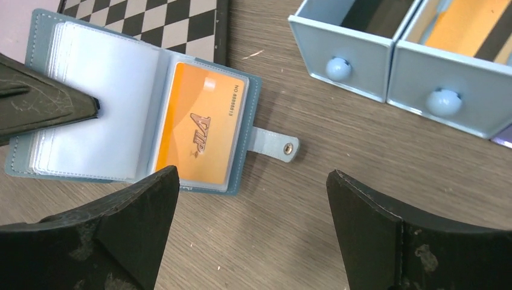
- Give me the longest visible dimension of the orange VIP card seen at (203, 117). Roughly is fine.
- approximately 9 cm
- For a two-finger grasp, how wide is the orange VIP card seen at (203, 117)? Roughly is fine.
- approximately 6 cm
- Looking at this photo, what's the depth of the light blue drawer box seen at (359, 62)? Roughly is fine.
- approximately 19 cm
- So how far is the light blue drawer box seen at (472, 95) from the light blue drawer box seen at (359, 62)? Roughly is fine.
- approximately 7 cm
